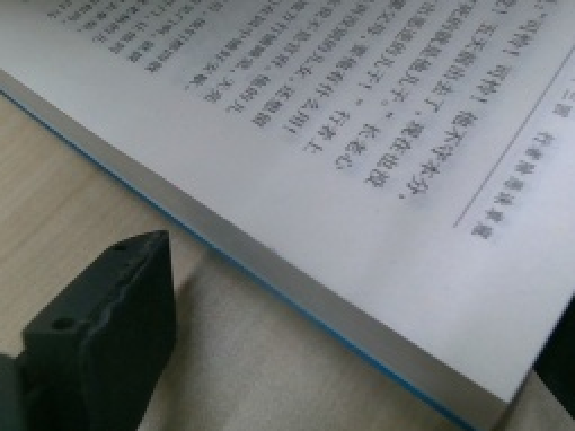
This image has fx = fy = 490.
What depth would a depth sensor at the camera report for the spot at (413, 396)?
About 10.2 cm
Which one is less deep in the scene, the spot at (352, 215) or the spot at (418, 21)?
The spot at (352, 215)
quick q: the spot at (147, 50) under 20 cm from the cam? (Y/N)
Y
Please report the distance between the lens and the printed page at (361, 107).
About 10.1 cm
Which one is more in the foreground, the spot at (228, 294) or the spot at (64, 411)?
The spot at (64, 411)
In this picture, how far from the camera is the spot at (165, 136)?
About 10.0 cm
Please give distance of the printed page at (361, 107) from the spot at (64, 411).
About 7.5 cm
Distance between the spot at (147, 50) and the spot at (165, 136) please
About 2.9 cm
